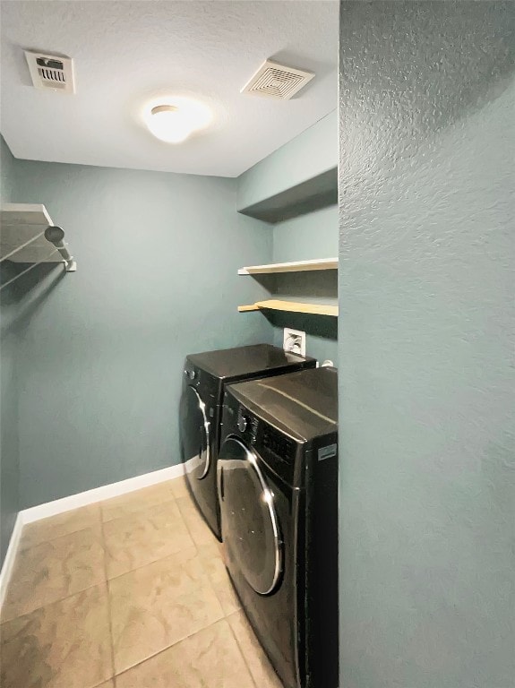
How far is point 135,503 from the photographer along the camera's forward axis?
2.28m

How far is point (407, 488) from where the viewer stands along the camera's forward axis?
2.26 ft

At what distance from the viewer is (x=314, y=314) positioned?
2.25 metres

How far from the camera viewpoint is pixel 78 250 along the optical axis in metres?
2.07

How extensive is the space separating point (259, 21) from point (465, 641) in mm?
1582

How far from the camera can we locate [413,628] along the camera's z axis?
695 millimetres

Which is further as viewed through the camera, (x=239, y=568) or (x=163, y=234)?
(x=163, y=234)

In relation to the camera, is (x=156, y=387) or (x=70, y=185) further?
(x=156, y=387)

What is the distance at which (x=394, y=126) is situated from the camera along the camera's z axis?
671 mm

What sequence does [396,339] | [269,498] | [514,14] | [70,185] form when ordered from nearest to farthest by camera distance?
[514,14] < [396,339] < [269,498] < [70,185]

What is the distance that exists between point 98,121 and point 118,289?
100 centimetres

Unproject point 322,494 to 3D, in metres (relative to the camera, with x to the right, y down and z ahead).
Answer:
(0.22, 0.50, 1.06)

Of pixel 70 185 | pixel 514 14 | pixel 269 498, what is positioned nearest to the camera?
pixel 514 14

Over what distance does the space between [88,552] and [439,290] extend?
2.26 meters

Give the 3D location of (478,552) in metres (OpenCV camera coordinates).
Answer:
(0.39, 0.36, 0.56)

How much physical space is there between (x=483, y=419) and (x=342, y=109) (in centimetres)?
79

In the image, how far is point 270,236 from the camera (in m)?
2.69

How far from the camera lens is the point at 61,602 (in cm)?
157

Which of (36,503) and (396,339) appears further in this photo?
(36,503)

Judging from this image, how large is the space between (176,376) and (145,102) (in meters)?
1.70

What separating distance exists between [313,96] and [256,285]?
1.46 meters

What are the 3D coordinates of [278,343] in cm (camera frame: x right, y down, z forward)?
(18, 0, 273)

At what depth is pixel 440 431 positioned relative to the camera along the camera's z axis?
61 cm
